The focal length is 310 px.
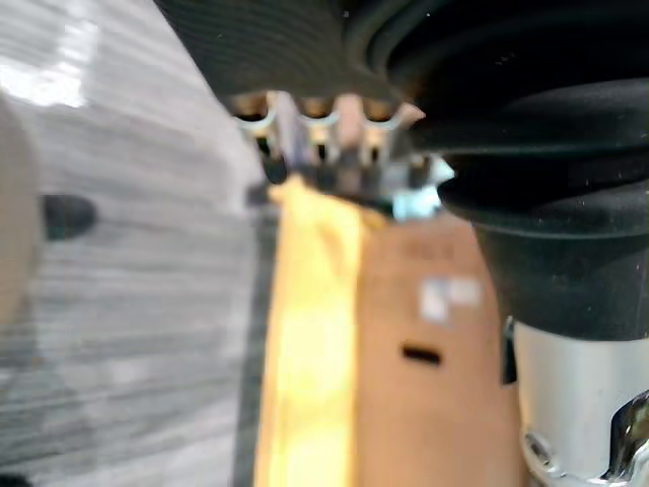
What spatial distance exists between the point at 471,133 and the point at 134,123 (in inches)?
25.09

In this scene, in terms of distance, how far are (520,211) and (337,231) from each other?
51.1 cm

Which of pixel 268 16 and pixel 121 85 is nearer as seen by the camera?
pixel 268 16

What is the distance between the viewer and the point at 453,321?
1.497 feet

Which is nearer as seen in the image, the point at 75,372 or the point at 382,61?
the point at 382,61

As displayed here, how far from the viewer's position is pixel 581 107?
5.0cm

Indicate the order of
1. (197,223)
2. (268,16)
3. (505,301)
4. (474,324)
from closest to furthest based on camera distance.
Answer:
(268,16) → (505,301) → (474,324) → (197,223)

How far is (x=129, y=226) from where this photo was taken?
0.527m

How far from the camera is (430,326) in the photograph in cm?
48.3

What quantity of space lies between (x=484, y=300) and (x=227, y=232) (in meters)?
0.492

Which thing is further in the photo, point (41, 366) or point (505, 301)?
point (41, 366)

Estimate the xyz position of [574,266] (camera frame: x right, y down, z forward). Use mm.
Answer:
(52, 2, 66)

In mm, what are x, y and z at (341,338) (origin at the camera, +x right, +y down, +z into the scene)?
(17, 154, 565)

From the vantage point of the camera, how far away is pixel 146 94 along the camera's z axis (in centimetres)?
55.2

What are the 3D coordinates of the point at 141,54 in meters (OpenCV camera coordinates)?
(-0.339, -0.357, 0.548)

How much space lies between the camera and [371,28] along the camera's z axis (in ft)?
0.209

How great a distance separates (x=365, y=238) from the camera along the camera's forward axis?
0.605 meters

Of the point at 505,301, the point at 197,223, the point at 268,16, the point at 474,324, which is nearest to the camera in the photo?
the point at 268,16

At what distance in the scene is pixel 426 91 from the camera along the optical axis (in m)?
0.070

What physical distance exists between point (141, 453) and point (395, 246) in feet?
1.855

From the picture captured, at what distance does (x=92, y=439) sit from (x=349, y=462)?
422 mm

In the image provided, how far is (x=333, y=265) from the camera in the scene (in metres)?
0.564

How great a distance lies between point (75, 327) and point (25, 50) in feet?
1.379
